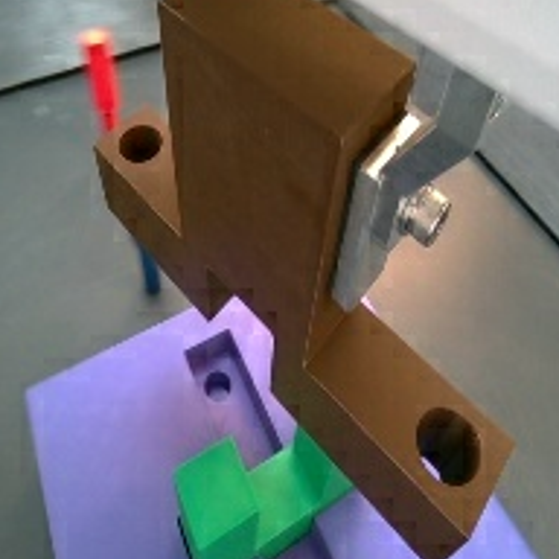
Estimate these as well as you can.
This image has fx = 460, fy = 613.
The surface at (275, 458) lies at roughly 25.8 centimeters from the camera.
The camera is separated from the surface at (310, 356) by 15.7 centimeters.
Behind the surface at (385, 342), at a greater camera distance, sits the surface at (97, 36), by 22.8 centimeters.
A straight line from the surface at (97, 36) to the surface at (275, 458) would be 31.8 centimeters long.
